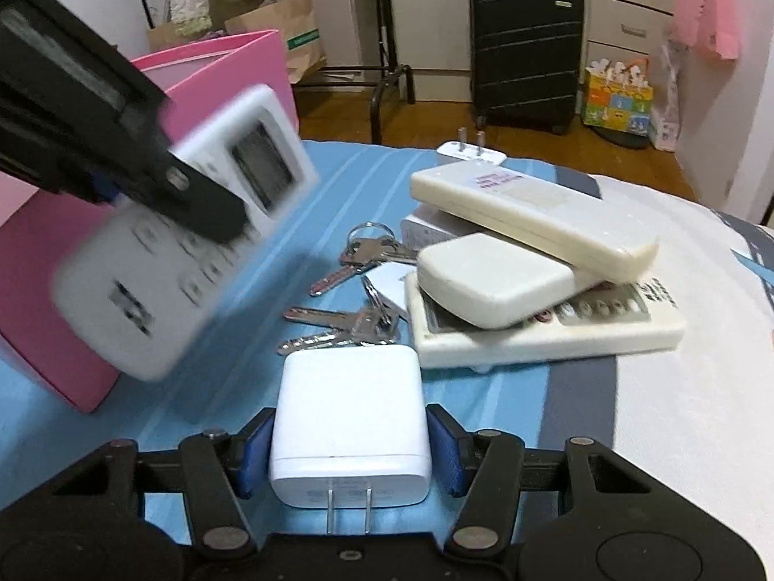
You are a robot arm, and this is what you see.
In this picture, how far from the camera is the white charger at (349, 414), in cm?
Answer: 12.8 cm
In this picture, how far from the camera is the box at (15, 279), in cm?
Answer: 13.7 cm
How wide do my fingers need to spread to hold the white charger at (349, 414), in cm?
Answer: 4.7 cm
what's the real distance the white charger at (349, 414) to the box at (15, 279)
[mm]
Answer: 149 mm
